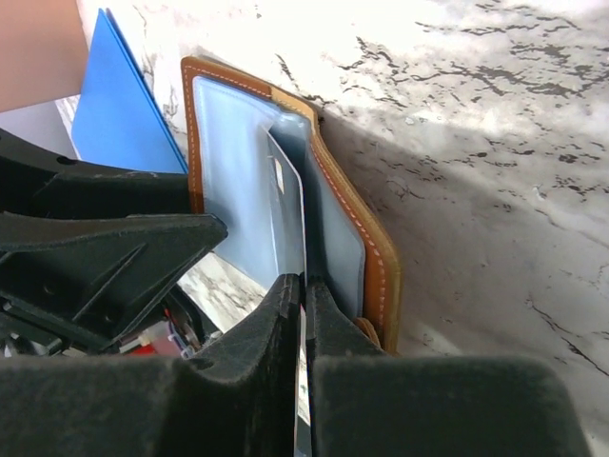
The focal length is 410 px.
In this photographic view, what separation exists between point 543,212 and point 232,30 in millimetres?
129

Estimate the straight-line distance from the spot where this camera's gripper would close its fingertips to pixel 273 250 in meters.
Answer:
0.04

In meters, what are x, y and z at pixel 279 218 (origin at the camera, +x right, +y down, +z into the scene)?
(-0.011, -0.004, 0.177)

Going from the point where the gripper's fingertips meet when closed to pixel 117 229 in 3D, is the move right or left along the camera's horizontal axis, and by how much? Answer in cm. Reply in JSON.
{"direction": "left", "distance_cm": 8.2}

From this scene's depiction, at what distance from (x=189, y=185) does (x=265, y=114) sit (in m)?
0.07

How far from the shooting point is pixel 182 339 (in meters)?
0.51

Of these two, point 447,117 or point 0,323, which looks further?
point 0,323

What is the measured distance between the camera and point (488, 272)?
0.366ft

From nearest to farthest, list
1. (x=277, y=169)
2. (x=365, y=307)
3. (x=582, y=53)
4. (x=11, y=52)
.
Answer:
(x=582, y=53) < (x=365, y=307) < (x=277, y=169) < (x=11, y=52)

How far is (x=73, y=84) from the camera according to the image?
335mm

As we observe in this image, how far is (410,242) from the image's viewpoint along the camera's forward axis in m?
0.13

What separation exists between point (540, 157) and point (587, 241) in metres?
0.02

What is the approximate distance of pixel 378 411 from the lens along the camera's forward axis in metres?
0.03

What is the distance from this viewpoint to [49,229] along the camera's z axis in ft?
0.57

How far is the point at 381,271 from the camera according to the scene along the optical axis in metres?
0.12

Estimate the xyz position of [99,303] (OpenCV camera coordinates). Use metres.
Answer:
(-0.099, 0.036, 0.202)

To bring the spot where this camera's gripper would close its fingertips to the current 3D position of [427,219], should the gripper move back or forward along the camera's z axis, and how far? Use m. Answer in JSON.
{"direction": "back", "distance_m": 0.028}

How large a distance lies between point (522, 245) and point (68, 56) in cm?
34.9

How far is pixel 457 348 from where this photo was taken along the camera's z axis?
134 mm

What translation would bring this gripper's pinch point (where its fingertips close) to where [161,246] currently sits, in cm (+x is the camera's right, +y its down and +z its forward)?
(-6.7, -1.2, 4.5)

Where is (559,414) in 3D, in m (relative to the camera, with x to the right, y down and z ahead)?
(0.019, 0.014, 0.030)

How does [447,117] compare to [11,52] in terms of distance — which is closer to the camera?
[447,117]

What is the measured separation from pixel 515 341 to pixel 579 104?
67mm

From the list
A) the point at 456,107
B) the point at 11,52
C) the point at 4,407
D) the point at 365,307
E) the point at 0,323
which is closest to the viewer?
the point at 4,407

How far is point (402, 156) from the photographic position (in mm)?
118

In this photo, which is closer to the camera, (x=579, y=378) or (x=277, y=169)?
(x=579, y=378)

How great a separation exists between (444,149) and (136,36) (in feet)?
0.68
